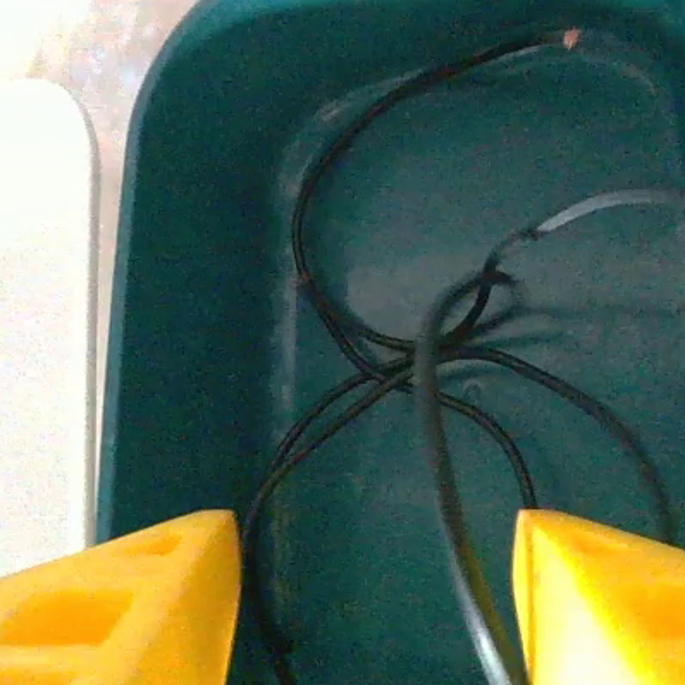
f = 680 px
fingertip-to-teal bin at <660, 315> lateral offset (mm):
right: 77
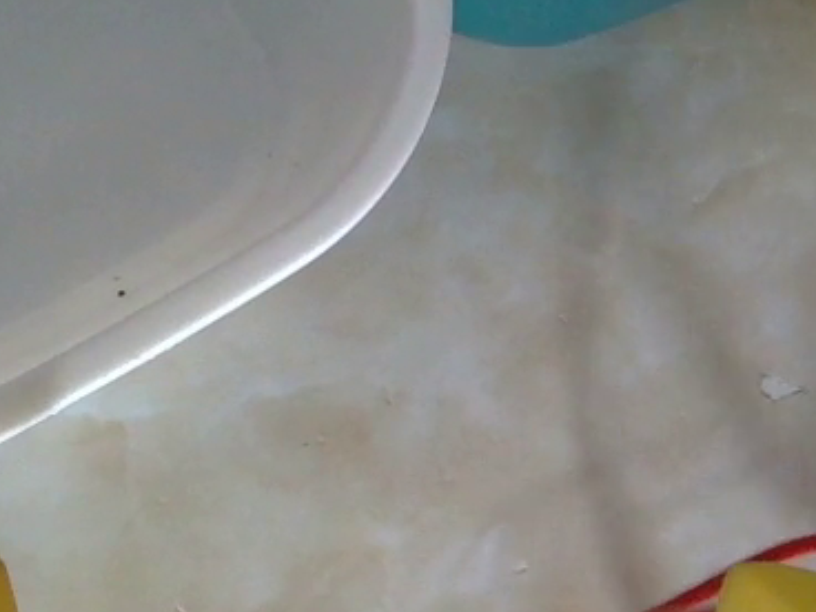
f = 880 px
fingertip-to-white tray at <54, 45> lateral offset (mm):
left: 64
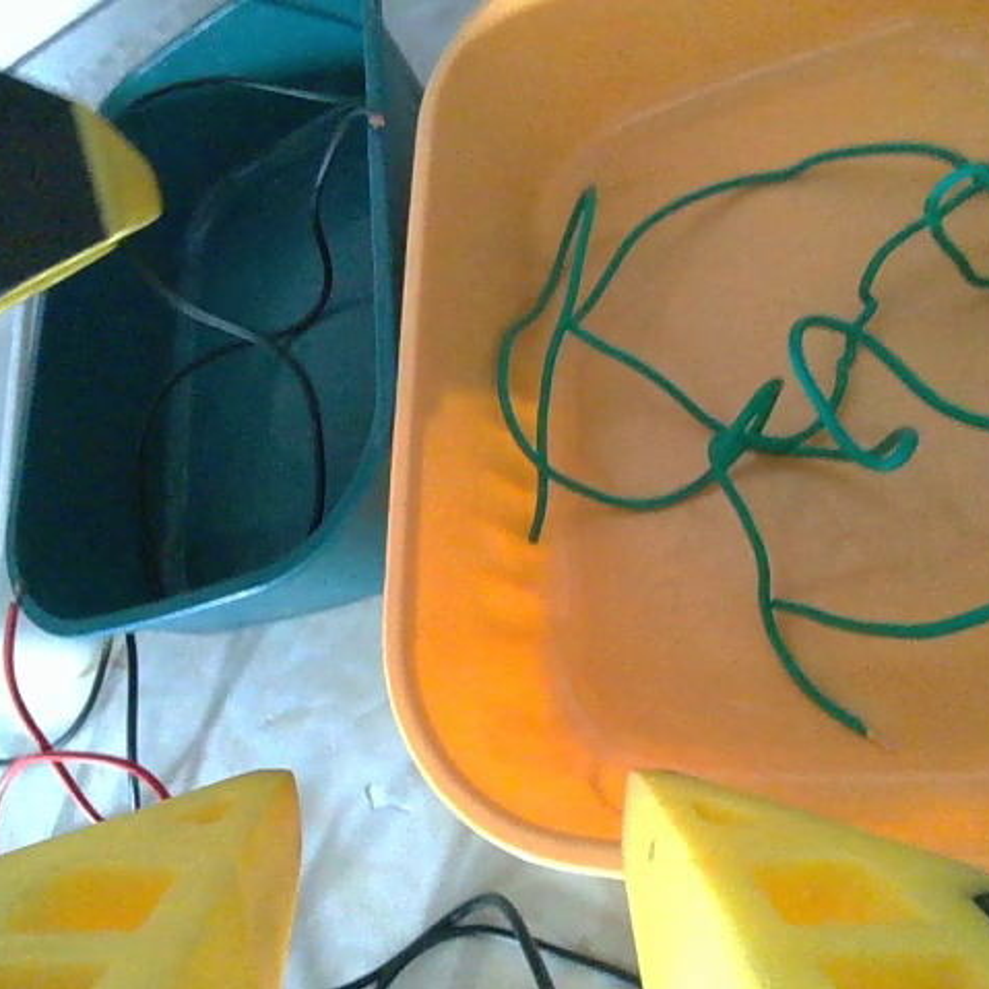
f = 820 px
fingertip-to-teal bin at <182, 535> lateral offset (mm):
left: 111
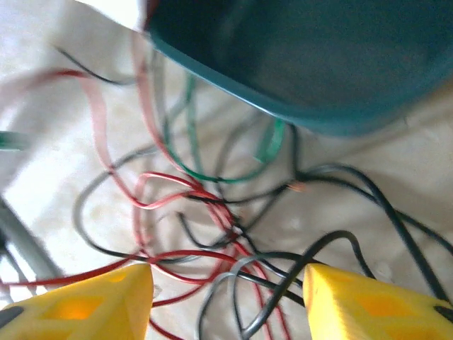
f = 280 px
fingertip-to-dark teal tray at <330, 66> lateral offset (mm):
right: 60
